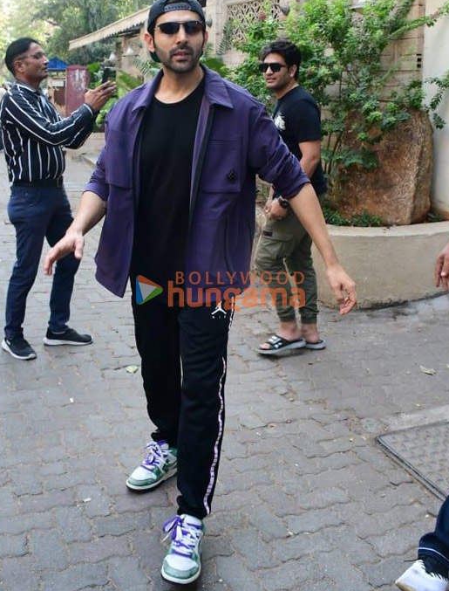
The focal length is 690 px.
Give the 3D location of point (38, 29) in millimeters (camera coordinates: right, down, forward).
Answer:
(-12540, -17956, 46544)

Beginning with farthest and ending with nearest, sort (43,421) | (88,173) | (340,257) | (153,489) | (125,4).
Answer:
(125,4) > (88,173) > (340,257) > (43,421) > (153,489)

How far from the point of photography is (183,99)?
8.65 ft

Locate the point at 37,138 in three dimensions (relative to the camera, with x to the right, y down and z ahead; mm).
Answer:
(-1174, -987, 4334)

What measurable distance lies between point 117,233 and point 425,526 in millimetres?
1804

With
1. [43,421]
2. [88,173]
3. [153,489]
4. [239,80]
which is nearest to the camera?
[153,489]

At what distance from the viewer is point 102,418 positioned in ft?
12.6

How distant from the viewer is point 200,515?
8.79 ft

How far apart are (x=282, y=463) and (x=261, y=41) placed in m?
4.71

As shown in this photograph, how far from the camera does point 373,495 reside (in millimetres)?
3183

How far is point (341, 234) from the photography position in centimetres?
558

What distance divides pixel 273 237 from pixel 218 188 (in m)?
2.12

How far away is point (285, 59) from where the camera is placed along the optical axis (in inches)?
172

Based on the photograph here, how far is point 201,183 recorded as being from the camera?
8.40ft

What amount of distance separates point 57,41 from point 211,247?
99.1 feet

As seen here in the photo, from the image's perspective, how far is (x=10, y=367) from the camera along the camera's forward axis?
4489mm

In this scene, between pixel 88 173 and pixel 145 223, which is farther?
pixel 88 173

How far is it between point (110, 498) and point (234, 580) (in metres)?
0.76

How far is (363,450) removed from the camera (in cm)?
358

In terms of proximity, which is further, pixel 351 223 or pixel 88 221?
pixel 351 223

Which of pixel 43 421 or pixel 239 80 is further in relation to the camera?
pixel 239 80

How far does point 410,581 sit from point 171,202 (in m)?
1.62

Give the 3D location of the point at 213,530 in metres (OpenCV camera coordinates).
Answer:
(-0.05, 1.00, 2.92)
